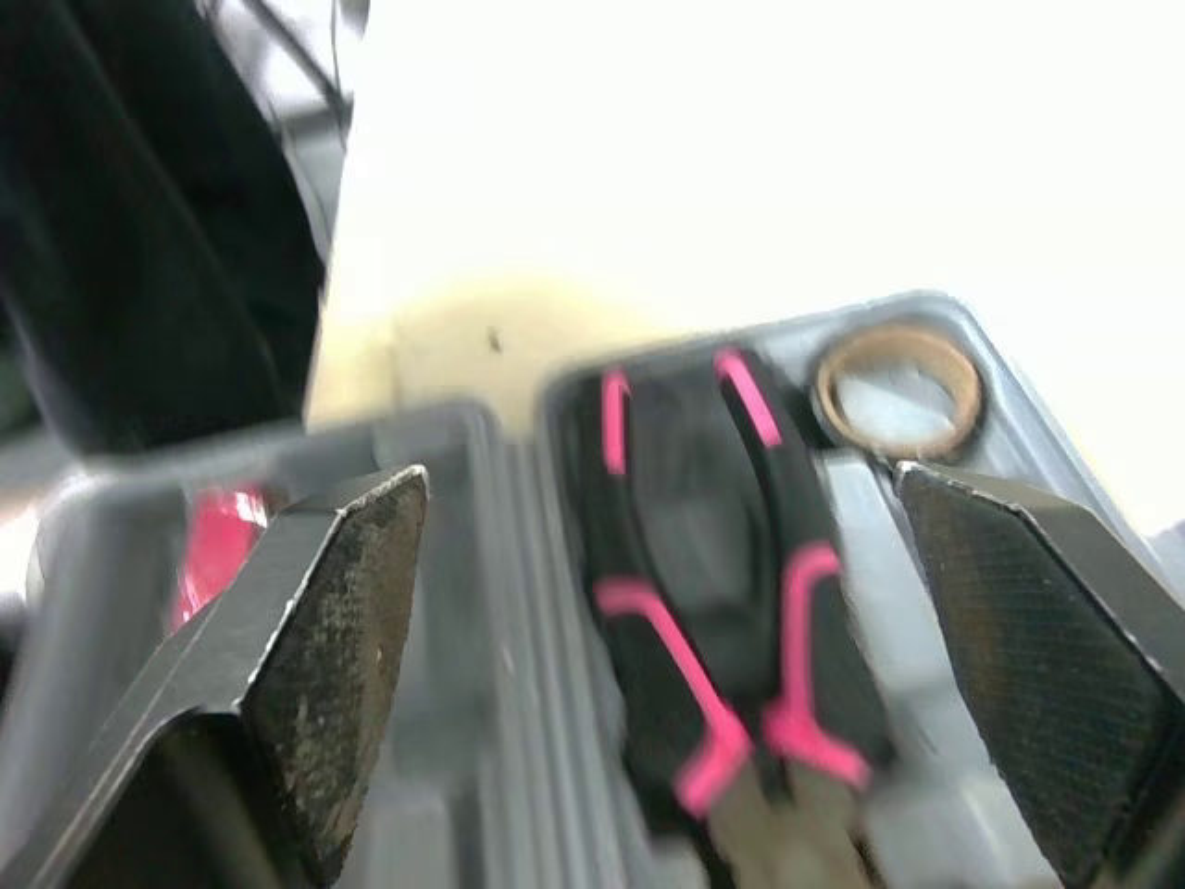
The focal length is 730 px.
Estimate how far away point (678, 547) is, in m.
0.163
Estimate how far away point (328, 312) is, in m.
0.241
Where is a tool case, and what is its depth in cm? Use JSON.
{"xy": [500, 788], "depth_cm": 13.9}
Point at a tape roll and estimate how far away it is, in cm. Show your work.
Position in the image: (891, 343)
Endpoints: (813, 391), (982, 391)
Size in the image = 982 - 813 = 169 px
Actual size: about 3.9 cm
Depth = focal length * actual size / size in the image = 730 * 3.9 / 169 = 16.8 cm
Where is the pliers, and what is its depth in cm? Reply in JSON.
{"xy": [817, 717], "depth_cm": 13.7}
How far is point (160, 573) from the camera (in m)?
0.177
